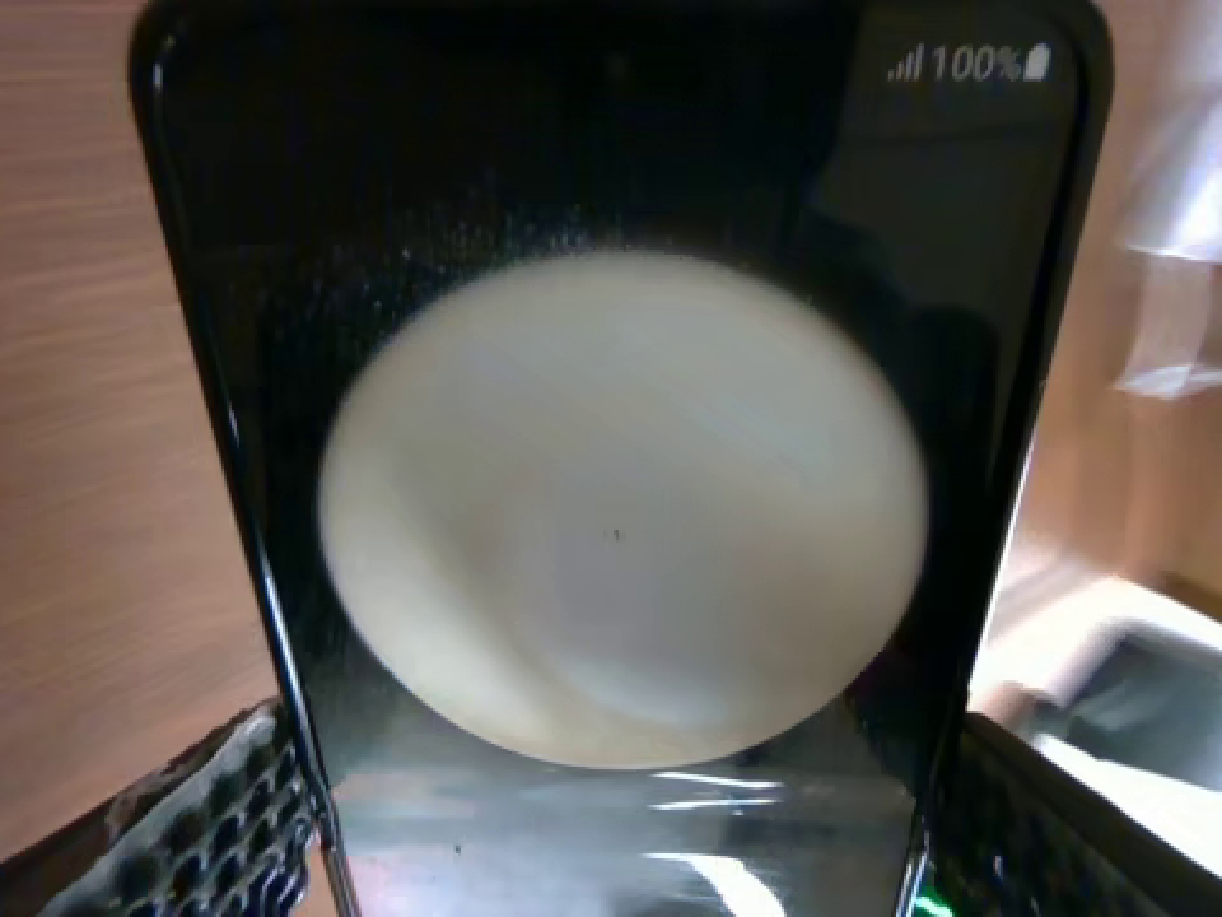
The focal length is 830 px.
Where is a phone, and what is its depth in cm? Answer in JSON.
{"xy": [400, 143], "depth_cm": 6.3}
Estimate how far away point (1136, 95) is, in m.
0.347
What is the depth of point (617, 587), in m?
0.079
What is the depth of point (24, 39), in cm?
9.4
